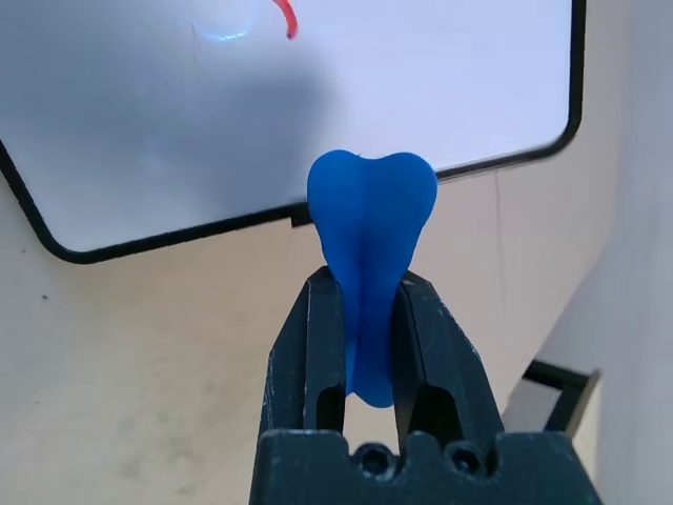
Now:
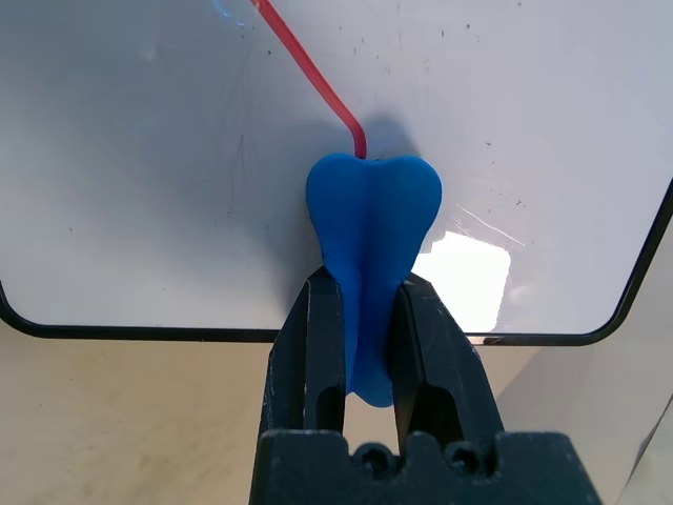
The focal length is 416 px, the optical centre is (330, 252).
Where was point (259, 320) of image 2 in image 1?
[273, 194]
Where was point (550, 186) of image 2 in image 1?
out of view
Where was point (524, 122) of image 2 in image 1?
out of view
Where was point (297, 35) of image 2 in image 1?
out of view
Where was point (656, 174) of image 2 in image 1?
out of view
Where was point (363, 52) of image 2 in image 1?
out of view
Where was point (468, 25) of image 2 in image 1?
out of view
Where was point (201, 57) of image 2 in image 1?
out of view
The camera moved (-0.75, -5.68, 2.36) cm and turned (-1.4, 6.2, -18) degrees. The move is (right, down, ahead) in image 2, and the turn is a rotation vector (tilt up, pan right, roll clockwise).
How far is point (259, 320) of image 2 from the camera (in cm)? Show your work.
Match in image 1: (273, 194)
Lens distortion: small
With the camera's turn undone = (273, 194) rotated by (1.4, -6.2, 18) degrees = (250, 160)
Parallax in y = 160 - 320 = -160 px
Pixels from centre = 160 - 252 = -92 px
Depth = (focal length * move down - pixels from centre * move ahead) / parallax = (416 * (-5.68) - (-92) * 2.36) / (-160) = (-2362.88 - (-217.12)) / (-160) = -2145.76 / (-160) = 13.4 cm
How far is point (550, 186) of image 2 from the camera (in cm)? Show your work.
Match in image 1: out of view, so can't triangulate
Depth by eye ~ 12.1 cm
